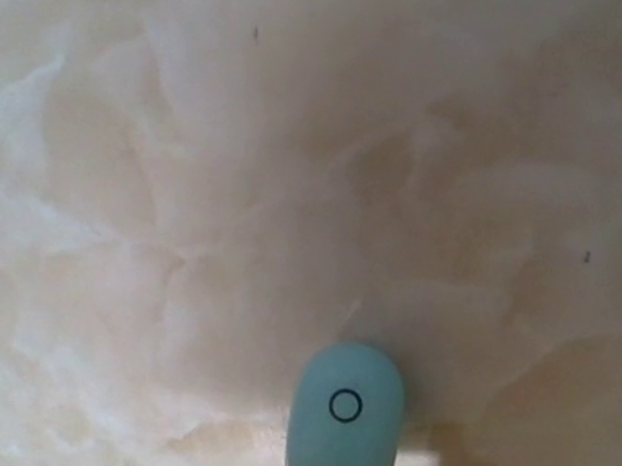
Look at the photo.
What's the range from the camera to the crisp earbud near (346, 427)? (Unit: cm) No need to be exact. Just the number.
8
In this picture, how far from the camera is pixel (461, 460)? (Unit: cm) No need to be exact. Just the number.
9
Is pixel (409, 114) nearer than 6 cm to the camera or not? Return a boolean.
False
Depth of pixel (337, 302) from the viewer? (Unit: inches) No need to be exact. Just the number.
4
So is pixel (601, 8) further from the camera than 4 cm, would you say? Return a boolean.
True
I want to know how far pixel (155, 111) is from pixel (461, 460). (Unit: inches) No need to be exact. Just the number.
3
